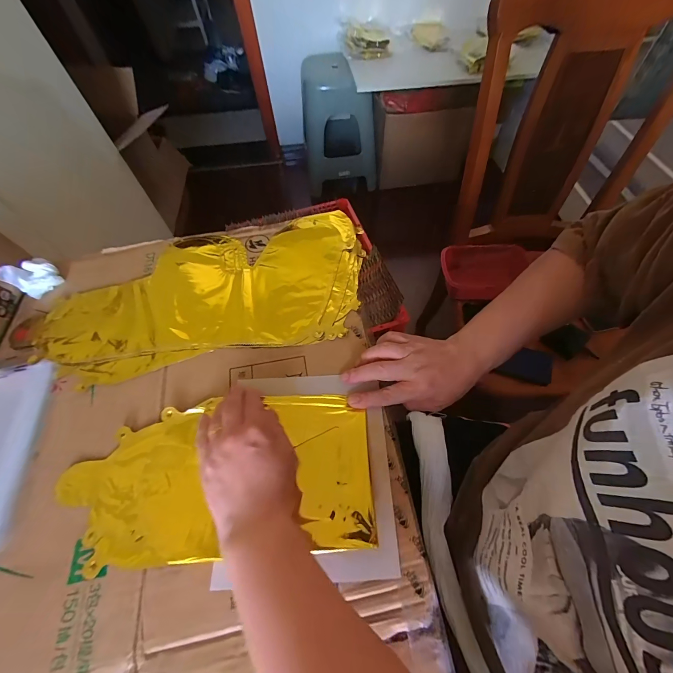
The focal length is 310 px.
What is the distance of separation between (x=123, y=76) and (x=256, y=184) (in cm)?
70.0

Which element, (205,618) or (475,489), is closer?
(205,618)

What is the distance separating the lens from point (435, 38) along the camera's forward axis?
1560mm

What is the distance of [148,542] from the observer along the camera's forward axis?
28.9 centimetres

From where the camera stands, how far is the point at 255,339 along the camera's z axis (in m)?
0.392

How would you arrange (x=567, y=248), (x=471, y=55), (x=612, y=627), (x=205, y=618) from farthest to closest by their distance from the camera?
(x=471, y=55)
(x=567, y=248)
(x=205, y=618)
(x=612, y=627)

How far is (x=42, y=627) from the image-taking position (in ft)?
0.890

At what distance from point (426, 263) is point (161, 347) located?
1.523m

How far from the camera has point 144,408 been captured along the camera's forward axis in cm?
35.8

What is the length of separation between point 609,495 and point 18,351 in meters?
0.621

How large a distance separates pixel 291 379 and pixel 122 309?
25.6 centimetres

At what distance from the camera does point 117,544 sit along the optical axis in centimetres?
29.1

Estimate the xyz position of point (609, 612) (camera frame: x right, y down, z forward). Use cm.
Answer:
(15.1, 15.2, 16.8)

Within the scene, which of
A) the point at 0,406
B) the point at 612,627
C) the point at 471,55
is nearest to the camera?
the point at 612,627

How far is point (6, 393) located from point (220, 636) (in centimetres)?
36.3

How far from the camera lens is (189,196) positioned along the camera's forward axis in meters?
1.638

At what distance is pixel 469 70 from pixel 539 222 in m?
1.023

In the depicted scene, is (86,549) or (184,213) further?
(184,213)

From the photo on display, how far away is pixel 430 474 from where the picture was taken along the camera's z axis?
1.609ft

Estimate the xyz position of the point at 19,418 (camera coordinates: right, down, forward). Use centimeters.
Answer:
(-36.0, 9.3, 36.8)

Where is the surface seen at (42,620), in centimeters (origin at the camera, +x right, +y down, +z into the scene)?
(-24.6, 23.9, 27.4)

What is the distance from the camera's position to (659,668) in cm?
14.3

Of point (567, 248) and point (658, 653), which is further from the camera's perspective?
point (567, 248)
